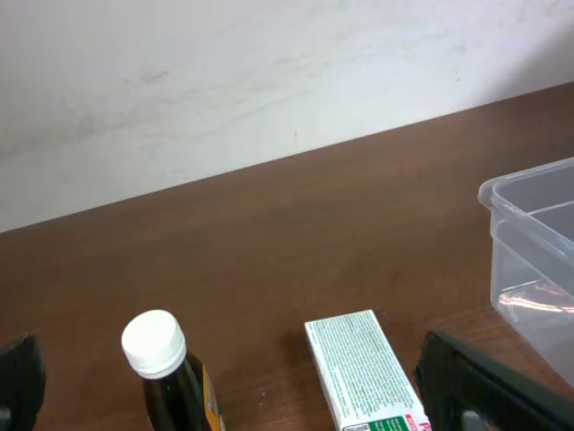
**Question:** Does the right side of the frame lie nearer to the white cap at pixel x=152, y=335 than the left side does?
A. no B. yes
**Answer:** A.

**Question:** Rejecting the object shown higher in the frame, which of the bottle at pixel x=181, y=402 or the white cap at pixel x=152, y=335 would be chosen?
A. the bottle B. the white cap
**Answer:** A.

**Question:** Scanning this photo from bottom to top, which of the bottle at pixel x=181, y=402 or the white cap at pixel x=152, y=335 do you reach last?
A. the bottle B. the white cap
**Answer:** B.

